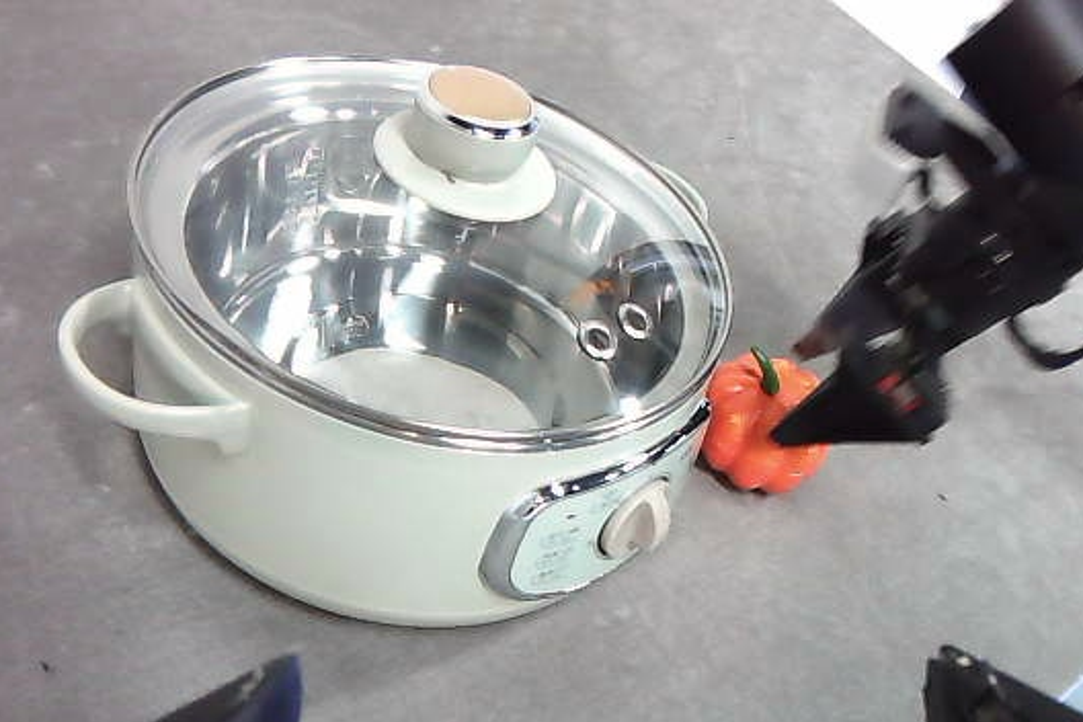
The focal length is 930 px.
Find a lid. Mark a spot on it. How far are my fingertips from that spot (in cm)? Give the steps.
Where the fingertips would meet: pixel (617, 681), depth: about 13.3 cm
Lid: pixel (427, 306), depth: about 49.4 cm
Ahead = object depth - fingertip depth = 49.4 - 13.3 = 36.1 cm
Right of the fingertips: about -10.1 cm
Down from the fingertips: about -12.6 cm
Straight-line distance = sqrt(ahead^2 + right^2 + down^2) = sqrt(36.1^2 + (-10.1)^2 + (-12.6)^2) = 39.5 cm
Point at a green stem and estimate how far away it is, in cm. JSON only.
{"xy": [764, 364], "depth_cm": 50.3}
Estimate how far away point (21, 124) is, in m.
0.557
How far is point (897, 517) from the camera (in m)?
0.551
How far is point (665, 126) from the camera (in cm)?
78.4
